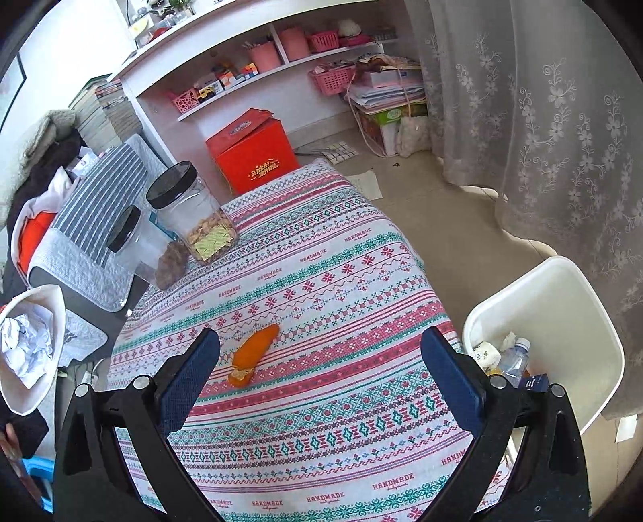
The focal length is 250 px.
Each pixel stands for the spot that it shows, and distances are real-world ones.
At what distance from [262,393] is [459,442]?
227 mm

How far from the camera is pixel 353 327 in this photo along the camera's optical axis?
281 mm

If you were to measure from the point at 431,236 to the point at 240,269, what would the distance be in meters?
0.510

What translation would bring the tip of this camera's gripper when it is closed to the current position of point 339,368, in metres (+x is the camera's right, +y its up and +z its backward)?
(0.018, -0.080, -0.127)

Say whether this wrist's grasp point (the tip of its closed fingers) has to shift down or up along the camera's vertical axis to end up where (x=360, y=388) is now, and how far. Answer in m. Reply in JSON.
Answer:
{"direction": "down", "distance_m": 0.097}

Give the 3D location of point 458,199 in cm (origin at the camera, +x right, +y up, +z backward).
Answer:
(42.5, 19.6, -67.5)

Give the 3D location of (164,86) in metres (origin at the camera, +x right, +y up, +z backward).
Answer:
(-0.627, 0.703, -0.648)

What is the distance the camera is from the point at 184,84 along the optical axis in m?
0.694

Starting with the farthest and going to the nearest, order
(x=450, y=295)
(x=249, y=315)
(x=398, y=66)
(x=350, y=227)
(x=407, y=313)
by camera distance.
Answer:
1. (x=398, y=66)
2. (x=450, y=295)
3. (x=350, y=227)
4. (x=249, y=315)
5. (x=407, y=313)

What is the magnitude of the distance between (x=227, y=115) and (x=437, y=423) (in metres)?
1.259

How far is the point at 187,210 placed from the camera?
0.330 meters

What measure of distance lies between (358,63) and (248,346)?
36.51 inches

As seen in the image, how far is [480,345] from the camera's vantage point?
362 millimetres

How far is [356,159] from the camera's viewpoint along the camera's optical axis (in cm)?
95.1

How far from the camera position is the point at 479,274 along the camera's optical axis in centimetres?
53.0

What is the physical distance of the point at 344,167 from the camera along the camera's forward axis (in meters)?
0.943

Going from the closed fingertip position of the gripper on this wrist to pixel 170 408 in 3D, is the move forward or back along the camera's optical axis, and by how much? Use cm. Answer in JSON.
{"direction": "back", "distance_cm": 6.9}

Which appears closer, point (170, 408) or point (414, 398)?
point (170, 408)

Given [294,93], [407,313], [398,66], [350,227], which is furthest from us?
[294,93]

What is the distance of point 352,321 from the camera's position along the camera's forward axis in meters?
0.285

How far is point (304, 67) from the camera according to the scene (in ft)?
2.834

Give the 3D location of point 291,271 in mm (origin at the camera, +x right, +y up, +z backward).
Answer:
(-45, -13, -358)

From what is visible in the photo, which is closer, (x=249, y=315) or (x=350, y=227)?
(x=249, y=315)

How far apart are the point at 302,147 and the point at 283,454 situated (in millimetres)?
1219

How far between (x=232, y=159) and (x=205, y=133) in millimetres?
436

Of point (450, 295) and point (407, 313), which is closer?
point (407, 313)

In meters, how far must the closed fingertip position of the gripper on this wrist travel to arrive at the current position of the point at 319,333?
0.167
